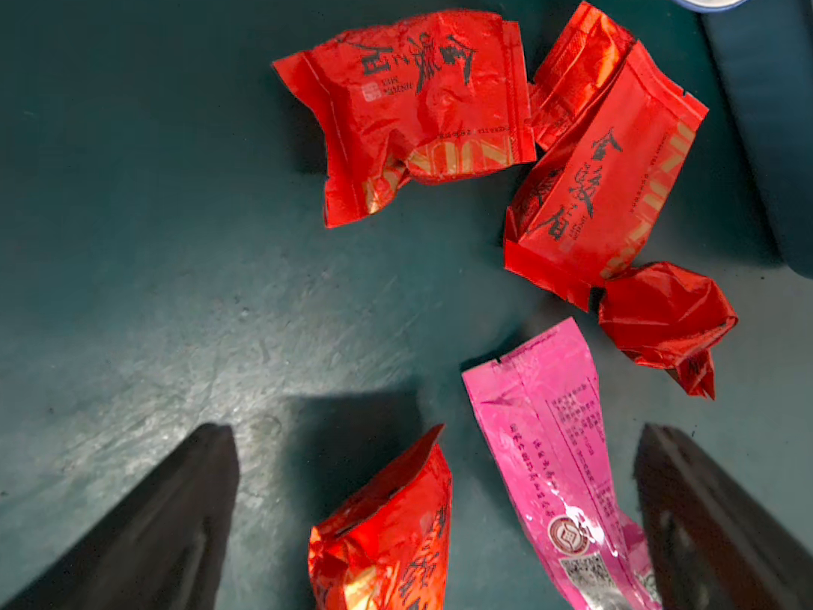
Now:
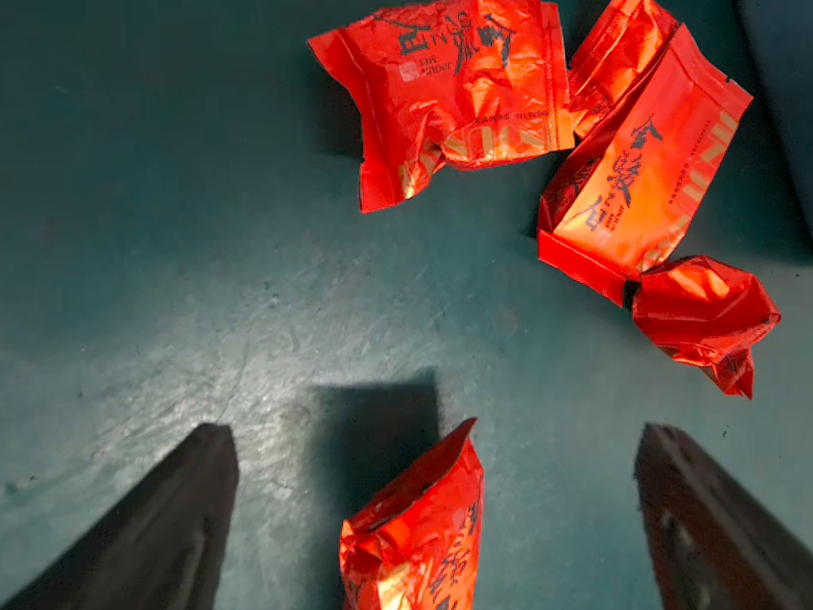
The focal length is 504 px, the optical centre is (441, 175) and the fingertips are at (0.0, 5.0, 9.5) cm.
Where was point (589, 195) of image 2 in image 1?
[552, 205]
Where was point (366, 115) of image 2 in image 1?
[330, 134]
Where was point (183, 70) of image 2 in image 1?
[149, 94]
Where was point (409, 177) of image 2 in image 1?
[372, 192]
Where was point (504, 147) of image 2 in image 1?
[468, 162]
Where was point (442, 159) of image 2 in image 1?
[406, 175]
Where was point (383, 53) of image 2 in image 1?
[346, 74]
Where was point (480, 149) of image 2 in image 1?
[443, 163]
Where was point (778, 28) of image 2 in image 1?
[738, 41]
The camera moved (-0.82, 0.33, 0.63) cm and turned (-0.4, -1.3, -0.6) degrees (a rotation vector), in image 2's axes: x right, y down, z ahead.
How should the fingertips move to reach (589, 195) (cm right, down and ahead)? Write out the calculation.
In image 1: (552, 205)
Lens distortion: small
With the camera's turn undone = (552, 205) rotated by (0.4, 1.3, 0.6) degrees = (564, 203)
Disparity in x = 564 - 589 = -25 px
Pixels from centre = 564 - 441 = 123 px
Depth = (focal length * move right - pixels from centre * move ahead) / disparity = (504 * (-0.82) - 123 * 0.63) / (-25) = (-413.28 - 77.49) / (-25) = -490.77 / (-25) = 19.6 cm
Right of the camera = (x - centre x) * depth / focal length = (589 - 441) * 19.6 / 504 = 5.8 cm
Down from the camera = (y - centre y) * depth / focal length = (195 - 175) * 19.6 / 504 = 0.8 cm
Offset = (right, down, depth) - fingertips = (5.8, 0.8, 19.6) - (0.0, 5.0, 9.5) = (5.8, -4.2, 10.1) cm
If I closed now, would that point be between the fingertips? no
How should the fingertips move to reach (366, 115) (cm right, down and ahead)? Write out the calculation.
In image 1: (330, 134)
Lens distortion: small
With the camera's turn undone = (330, 134) rotated by (0.4, 1.3, 0.6) degrees = (342, 130)
Disparity in x = 342 - 366 = -24 px
Pixels from centre = 342 - 441 = -99 px
Depth = (focal length * move right - pixels from centre * move ahead) / disparity = (504 * (-0.82) - (-99) * 0.63) / (-24) = (-413.28 - (-62.37)) / (-24) = -350.91 / (-24) = 14.6 cm
Right of the camera = (x - centre x) * depth / focal length = (366 - 441) * 14.6 / 504 = -2.2 cm
Down from the camera = (y - centre y) * depth / focal length = (115 - 175) * 14.6 / 504 = -1.7 cm
Offset = (right, down, depth) - fingertips = (-2.2, -1.7, 14.6) - (0.0, 5.0, 9.5) = (-2.2, -6.7, 5.1) cm
If I closed now, would that point be between the fingertips? no
